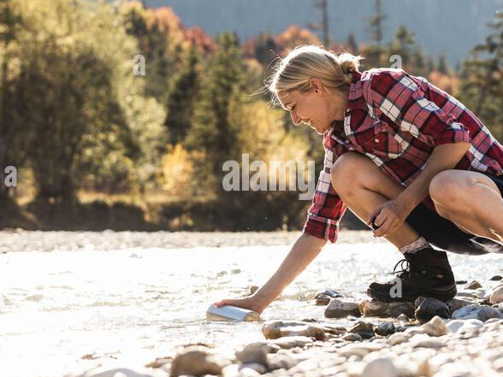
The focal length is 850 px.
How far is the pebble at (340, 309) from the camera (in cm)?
469.5
